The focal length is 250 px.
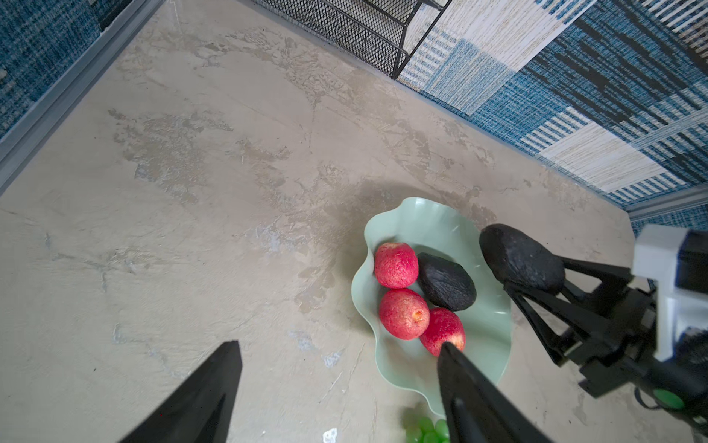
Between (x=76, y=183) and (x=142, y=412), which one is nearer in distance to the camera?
(x=142, y=412)

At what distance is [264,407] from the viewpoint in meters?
0.26

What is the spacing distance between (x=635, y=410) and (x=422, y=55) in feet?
2.31

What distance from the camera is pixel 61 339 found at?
211mm

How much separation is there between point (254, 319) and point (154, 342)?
0.305 ft

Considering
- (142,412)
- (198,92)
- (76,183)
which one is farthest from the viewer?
(198,92)

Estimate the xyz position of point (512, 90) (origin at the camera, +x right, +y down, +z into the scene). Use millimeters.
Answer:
(318, -248, 523)

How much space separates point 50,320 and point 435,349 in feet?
1.27

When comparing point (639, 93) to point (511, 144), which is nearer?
point (639, 93)

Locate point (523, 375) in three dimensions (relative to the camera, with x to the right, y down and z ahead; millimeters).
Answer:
(256, 218, 410)

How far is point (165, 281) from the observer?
256mm

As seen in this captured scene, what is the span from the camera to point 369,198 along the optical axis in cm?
39.3

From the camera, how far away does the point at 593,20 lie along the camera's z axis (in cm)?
41.1

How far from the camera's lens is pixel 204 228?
0.936ft

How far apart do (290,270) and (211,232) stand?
10.1cm

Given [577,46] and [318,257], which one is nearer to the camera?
[318,257]

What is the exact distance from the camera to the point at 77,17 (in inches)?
11.95

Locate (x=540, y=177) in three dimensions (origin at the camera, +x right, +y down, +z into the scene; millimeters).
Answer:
(426, -94, 607)

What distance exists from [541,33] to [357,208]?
16.47 inches

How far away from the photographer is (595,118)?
0.55m

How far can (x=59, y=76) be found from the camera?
0.31 meters

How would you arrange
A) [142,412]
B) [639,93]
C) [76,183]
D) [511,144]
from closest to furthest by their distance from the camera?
1. [142,412]
2. [76,183]
3. [639,93]
4. [511,144]

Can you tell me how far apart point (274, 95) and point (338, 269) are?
0.27m
